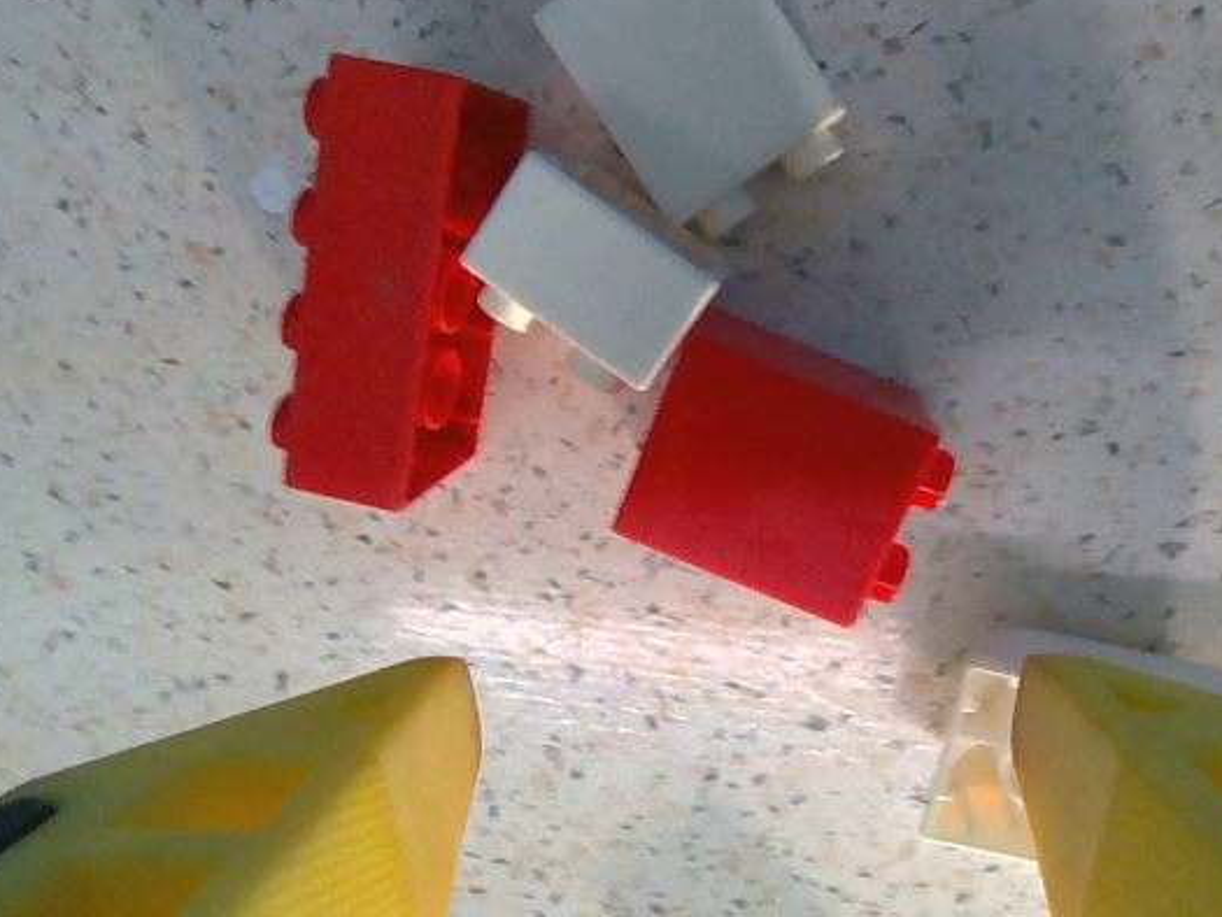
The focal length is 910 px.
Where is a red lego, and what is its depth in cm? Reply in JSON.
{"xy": [420, 147], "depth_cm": 12.4}
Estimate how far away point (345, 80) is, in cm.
12.4
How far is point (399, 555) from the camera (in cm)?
17.0
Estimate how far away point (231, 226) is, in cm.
16.2
